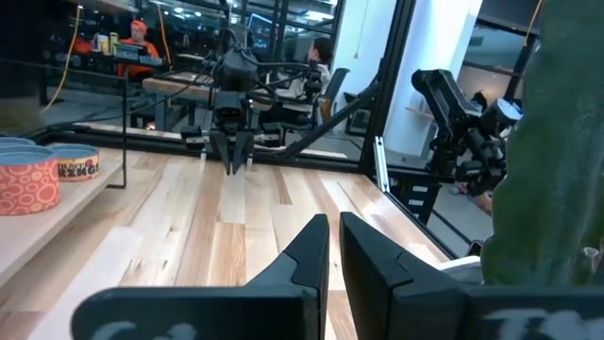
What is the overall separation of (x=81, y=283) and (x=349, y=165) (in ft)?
2.11

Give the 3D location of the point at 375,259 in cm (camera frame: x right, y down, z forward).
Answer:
(1.6, 2.0, 7.0)

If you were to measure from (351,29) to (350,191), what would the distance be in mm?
3954

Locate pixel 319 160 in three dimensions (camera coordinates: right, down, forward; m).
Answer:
(0.040, -0.036, 0.836)

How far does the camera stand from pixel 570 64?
0.401 ft

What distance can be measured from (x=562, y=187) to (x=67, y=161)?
1.655 ft

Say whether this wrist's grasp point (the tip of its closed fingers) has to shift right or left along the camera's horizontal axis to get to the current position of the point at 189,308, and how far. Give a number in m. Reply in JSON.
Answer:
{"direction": "left", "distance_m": 0.024}

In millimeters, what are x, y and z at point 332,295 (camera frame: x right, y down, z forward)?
(33, 144, 361)

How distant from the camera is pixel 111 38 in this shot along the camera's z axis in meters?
3.25

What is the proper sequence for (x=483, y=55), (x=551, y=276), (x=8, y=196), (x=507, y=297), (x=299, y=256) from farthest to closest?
(x=483, y=55) → (x=8, y=196) → (x=551, y=276) → (x=299, y=256) → (x=507, y=297)

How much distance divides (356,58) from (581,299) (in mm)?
4527

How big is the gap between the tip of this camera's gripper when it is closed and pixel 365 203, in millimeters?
549

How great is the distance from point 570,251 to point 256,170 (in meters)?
0.63

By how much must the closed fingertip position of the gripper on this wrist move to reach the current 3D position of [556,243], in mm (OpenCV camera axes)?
(94, 10, 15)

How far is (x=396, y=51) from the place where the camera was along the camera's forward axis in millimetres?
751

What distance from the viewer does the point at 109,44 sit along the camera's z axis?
3.27 meters

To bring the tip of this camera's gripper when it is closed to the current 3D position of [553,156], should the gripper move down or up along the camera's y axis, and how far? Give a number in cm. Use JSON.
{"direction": "up", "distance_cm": 2.6}

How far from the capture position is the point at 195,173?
0.64m

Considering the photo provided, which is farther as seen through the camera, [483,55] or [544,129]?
[483,55]

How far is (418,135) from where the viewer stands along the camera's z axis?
14.371 feet

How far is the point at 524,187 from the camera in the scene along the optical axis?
138mm

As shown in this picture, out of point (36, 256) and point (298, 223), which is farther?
point (298, 223)

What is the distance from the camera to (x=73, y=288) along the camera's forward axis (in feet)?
0.99

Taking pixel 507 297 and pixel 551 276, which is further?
pixel 551 276

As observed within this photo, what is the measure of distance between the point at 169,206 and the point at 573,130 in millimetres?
494

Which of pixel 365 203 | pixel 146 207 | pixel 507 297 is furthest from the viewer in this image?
pixel 365 203

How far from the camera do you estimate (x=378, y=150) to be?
2.674 ft
